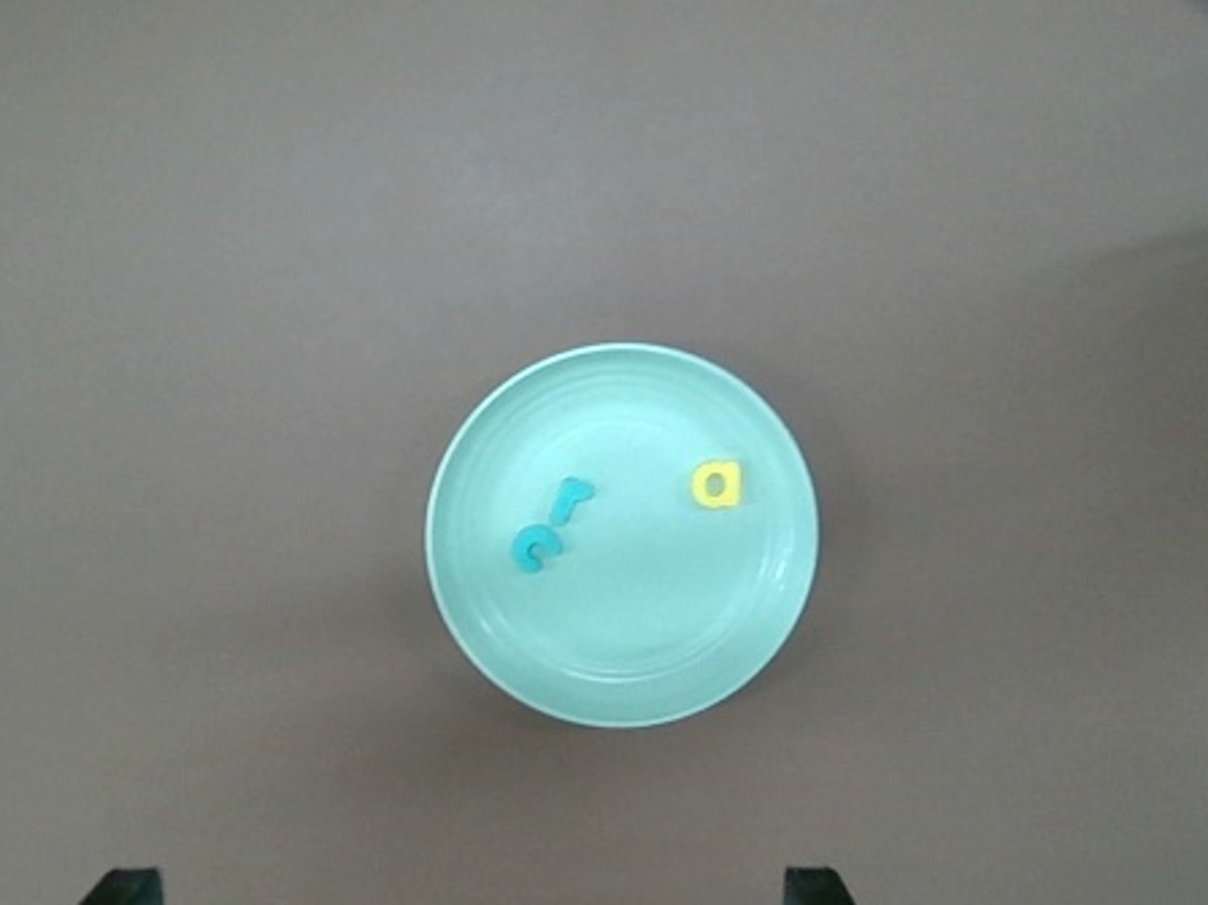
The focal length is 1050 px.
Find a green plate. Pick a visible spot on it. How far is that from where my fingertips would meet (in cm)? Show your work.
Where the fingertips would meet: at (477, 891), depth: about 16.4 cm
Green plate: at (622, 579), depth: about 55.2 cm
Forward = object depth - fingertip depth = 55.2 - 16.4 = 38.8 cm
Right of the fingertips: about 5.2 cm
Down from the fingertips: about -1.8 cm
Total distance = sqrt(forward^2 + right^2 + down^2) = sqrt(38.8^2 + 5.2^2 + (-1.8)^2) = 39.2 cm
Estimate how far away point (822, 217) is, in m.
0.532
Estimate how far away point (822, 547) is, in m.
0.556
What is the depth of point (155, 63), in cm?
52.0
